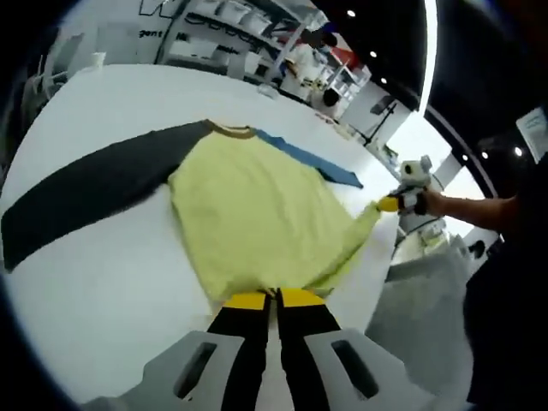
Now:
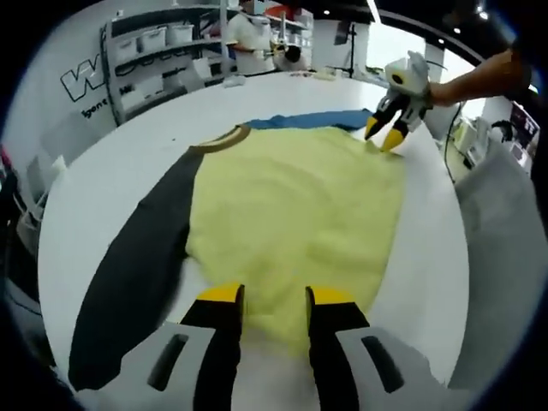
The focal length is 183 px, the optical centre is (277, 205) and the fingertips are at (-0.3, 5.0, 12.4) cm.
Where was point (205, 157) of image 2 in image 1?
[212, 132]
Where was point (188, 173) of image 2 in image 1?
[196, 135]
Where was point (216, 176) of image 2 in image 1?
[213, 149]
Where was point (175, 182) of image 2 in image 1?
[183, 135]
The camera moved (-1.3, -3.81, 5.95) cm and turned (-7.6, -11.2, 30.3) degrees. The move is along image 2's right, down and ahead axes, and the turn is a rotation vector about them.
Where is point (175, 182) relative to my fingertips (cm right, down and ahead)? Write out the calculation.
Match in image 1: (183, 135)
Lens distortion: too large to triangulate
Depth by eye ≈ 22.9 cm
Right of the camera ≈ -14.6 cm
Down from the camera ≈ -3.2 cm
Offset = (right, down, depth) − fingertips = (-14.6, -3.2, 22.9) − (-0.3, 5.0, 12.4) = (-14.3, -8.2, 10.5) cm
Is that point where the fingertips would close? no
